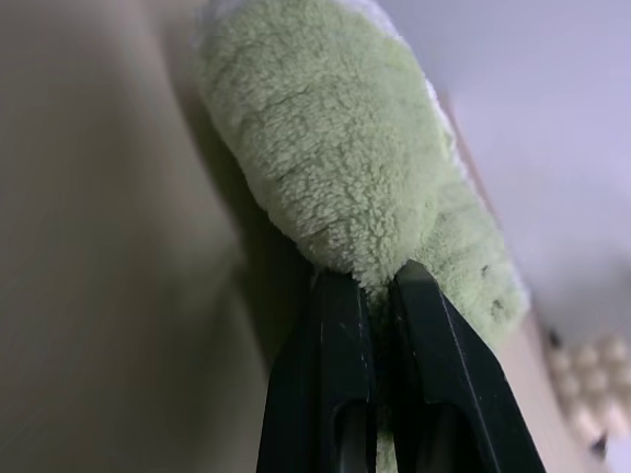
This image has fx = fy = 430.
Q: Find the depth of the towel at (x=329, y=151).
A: Estimated at 83 millimeters.
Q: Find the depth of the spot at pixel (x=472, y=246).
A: Estimated at 118 millimeters.
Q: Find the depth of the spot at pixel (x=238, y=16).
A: Estimated at 90 millimeters.
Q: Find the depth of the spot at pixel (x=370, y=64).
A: Estimated at 97 millimeters.
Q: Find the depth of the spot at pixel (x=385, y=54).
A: Estimated at 102 millimeters.
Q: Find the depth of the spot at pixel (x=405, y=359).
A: Estimated at 67 millimeters.
